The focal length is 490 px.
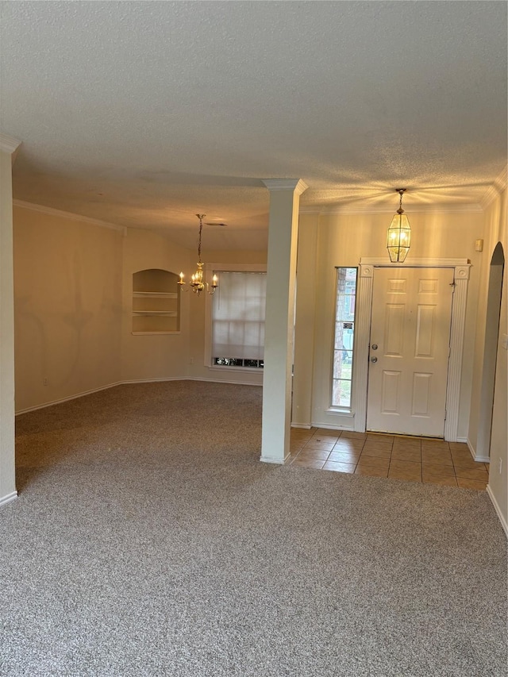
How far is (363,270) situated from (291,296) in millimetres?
1517

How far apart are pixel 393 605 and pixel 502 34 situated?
2.62 metres

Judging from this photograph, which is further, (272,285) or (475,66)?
(272,285)

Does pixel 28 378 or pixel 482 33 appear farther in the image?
pixel 28 378

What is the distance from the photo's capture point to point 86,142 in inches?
135

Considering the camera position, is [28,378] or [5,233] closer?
[5,233]

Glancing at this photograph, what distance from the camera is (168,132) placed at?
3143 millimetres

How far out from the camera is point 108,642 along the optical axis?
2131mm

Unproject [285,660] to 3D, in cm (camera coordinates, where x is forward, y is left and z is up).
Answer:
(206, -13, -137)

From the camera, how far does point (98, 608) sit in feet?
7.76

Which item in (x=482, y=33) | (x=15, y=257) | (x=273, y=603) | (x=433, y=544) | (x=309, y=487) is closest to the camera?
(x=482, y=33)

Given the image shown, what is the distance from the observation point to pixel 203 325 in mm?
8930

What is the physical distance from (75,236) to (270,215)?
11.6 feet

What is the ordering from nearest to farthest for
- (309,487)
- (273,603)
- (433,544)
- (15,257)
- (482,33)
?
(482,33)
(273,603)
(433,544)
(309,487)
(15,257)

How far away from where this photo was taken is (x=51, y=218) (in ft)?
20.6

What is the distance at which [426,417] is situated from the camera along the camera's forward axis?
5.51m

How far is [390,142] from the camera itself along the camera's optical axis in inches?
126

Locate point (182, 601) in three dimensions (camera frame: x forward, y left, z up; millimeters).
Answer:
(2443, 358, -1322)

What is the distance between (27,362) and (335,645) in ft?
16.8

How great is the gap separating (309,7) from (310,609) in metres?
2.63

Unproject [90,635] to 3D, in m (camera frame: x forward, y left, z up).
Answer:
(2.18, 0.73, -1.33)

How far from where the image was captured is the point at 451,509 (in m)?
3.62

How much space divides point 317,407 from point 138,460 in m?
2.31
